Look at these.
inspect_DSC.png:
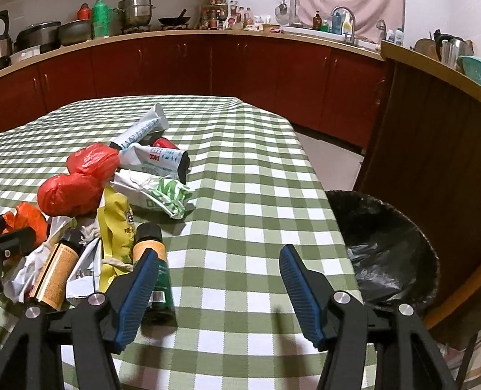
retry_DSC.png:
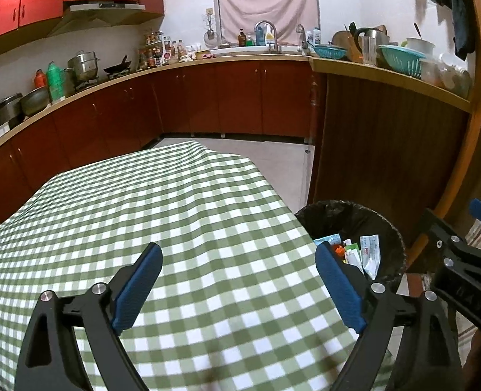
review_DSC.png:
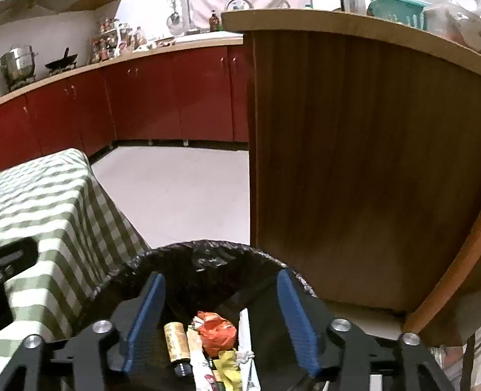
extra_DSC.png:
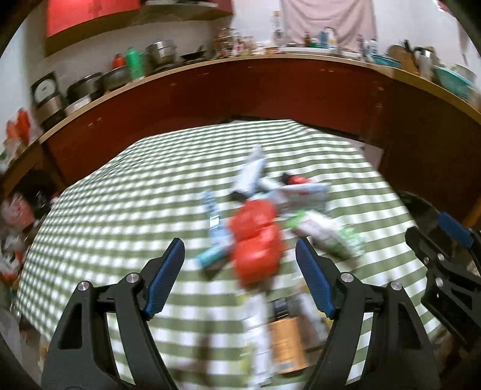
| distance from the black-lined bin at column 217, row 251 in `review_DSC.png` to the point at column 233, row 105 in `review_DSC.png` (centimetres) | 144.0 |
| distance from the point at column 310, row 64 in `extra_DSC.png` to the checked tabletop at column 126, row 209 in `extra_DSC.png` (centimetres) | 170.2 |
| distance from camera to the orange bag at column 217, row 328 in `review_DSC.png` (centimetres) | 25.0 |
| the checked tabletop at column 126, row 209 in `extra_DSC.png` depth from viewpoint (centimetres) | 27.3 |
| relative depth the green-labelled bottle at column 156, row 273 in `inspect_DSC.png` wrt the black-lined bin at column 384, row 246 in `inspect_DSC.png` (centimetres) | -23.0 |
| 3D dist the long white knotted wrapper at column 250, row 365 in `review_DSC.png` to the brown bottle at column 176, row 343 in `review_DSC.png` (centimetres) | 8.5 |
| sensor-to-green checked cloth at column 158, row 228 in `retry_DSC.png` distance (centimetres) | 27.5 |
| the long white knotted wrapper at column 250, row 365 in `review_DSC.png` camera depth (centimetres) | 21.6 |
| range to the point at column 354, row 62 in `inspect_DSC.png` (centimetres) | 127.1 |
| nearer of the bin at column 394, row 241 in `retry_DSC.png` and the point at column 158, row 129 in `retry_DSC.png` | bin at column 394, row 241 in `retry_DSC.png` |
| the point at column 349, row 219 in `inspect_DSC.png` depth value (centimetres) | 35.6 |
